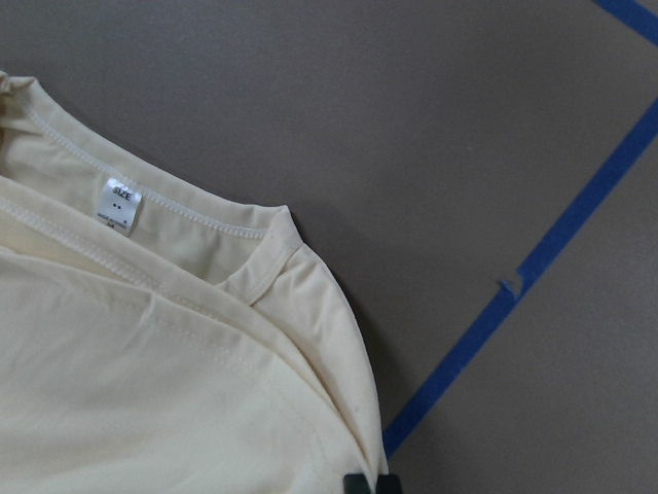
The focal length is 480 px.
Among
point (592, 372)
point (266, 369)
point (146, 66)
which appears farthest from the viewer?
point (146, 66)

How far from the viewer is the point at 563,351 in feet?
0.708

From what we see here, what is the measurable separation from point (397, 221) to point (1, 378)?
0.671 ft

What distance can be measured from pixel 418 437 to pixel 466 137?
143 mm

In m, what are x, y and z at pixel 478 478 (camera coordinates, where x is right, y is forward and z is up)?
(0.070, 0.223, -0.109)

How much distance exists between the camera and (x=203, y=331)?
0.682 feet

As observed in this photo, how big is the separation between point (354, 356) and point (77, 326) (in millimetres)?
133

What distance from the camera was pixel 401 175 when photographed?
0.224 metres

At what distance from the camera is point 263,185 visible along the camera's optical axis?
0.232 metres

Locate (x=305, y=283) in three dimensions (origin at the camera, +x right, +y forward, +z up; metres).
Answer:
(-0.011, 0.206, -0.017)

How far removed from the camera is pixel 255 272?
0.713 ft

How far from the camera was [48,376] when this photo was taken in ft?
0.728

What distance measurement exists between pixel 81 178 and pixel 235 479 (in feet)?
0.538

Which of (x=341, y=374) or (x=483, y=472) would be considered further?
(x=483, y=472)

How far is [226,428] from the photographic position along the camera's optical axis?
19.4 cm

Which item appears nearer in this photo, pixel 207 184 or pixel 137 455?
pixel 137 455

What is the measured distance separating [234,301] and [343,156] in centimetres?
8.4

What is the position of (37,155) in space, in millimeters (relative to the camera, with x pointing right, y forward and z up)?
(-151, 245, 46)

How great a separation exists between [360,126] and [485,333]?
11.4 centimetres

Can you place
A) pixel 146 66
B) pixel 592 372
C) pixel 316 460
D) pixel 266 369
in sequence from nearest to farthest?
1. pixel 316 460
2. pixel 266 369
3. pixel 592 372
4. pixel 146 66

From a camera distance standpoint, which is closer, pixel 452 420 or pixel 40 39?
pixel 452 420

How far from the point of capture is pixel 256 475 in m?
0.181

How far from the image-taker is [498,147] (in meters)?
0.217
